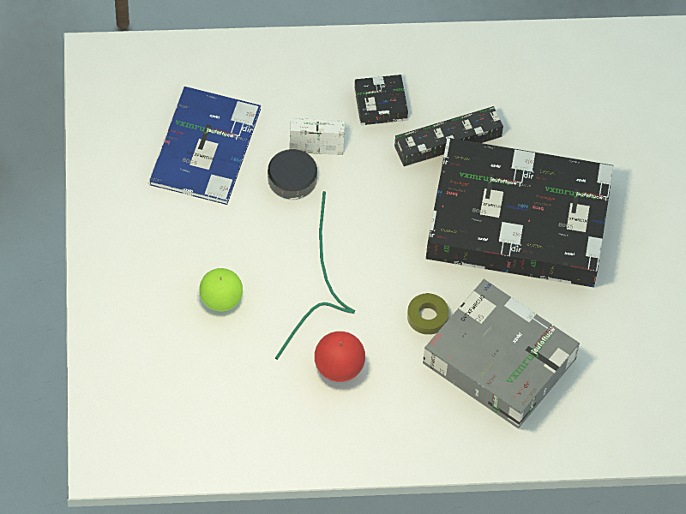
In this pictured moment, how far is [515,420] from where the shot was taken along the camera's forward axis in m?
4.47

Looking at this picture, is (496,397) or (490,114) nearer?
(496,397)

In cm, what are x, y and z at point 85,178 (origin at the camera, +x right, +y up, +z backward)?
(-44.2, 13.4, -470.2)

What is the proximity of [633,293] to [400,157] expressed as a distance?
467mm

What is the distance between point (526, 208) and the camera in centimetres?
463.3

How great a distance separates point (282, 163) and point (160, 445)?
0.56 metres

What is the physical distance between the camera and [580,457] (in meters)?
4.47

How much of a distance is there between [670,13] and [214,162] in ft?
5.04

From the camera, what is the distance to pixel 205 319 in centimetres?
457.1

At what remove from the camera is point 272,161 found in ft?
15.39

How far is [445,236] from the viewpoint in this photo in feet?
15.10

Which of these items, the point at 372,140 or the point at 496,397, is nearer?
the point at 496,397

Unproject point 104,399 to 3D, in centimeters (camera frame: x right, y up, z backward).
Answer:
(-39.1, -23.4, -449.1)

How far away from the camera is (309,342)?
179.39 inches

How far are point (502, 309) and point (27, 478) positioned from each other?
1204mm

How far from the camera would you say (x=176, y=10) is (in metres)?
5.85
